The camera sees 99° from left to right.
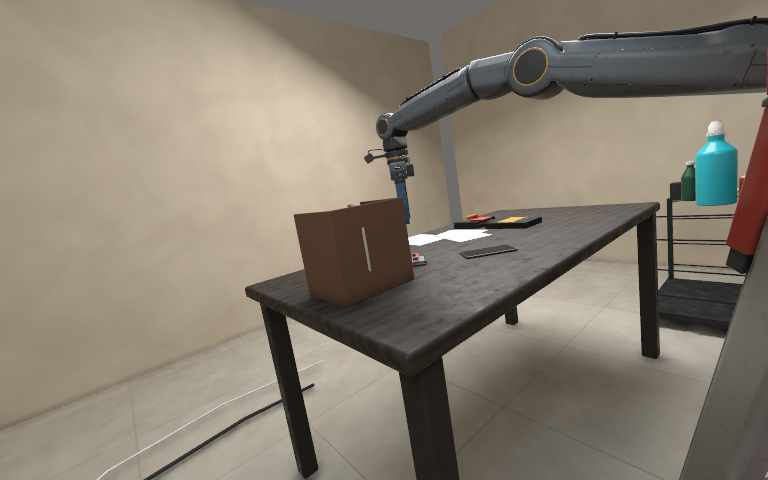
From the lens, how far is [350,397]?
5.267 ft

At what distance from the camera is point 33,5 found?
6.094ft

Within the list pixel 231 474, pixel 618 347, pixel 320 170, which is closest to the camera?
pixel 231 474

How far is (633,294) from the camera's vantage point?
7.312 feet

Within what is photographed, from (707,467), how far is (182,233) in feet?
8.808

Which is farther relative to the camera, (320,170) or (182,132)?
(320,170)

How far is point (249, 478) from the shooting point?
4.003 feet

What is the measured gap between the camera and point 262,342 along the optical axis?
242.3 cm

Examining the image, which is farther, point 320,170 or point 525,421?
point 320,170

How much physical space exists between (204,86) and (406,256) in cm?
237.1

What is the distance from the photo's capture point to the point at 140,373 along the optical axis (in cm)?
220.4

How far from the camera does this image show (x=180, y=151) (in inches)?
91.37

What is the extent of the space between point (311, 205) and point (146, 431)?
1.912 meters

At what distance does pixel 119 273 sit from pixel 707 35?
277.3 cm

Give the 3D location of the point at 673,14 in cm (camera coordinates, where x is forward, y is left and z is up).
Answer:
(230.1, -201.7, 157.1)

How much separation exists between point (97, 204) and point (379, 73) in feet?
8.776

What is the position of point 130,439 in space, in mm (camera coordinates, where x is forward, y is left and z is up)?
(1556, 1194, -940)

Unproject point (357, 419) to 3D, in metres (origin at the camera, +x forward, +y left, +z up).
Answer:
(1.443, 0.116, -0.784)

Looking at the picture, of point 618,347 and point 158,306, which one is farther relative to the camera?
point 158,306

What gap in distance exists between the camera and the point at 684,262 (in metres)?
2.552

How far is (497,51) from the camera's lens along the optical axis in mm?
3286

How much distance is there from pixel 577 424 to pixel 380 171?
2.745 m

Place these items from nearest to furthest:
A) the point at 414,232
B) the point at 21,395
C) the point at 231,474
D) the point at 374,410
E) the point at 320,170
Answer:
the point at 231,474 < the point at 374,410 < the point at 21,395 < the point at 320,170 < the point at 414,232
